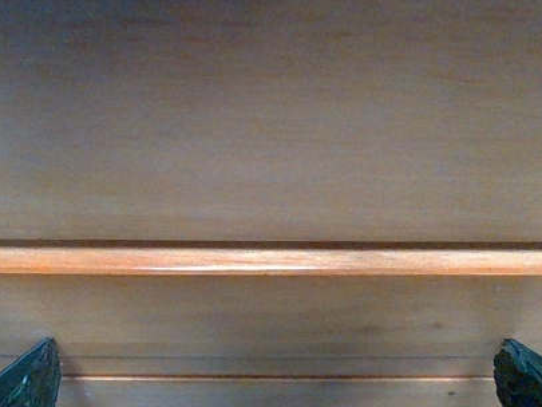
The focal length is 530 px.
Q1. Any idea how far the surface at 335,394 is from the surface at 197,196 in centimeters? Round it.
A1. 7 centimeters

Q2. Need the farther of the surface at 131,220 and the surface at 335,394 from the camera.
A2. The surface at 335,394

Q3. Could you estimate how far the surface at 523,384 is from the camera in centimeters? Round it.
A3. 9 centimeters

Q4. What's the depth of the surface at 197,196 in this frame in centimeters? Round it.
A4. 7 centimeters

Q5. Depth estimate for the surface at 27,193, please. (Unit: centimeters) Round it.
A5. 7 centimeters

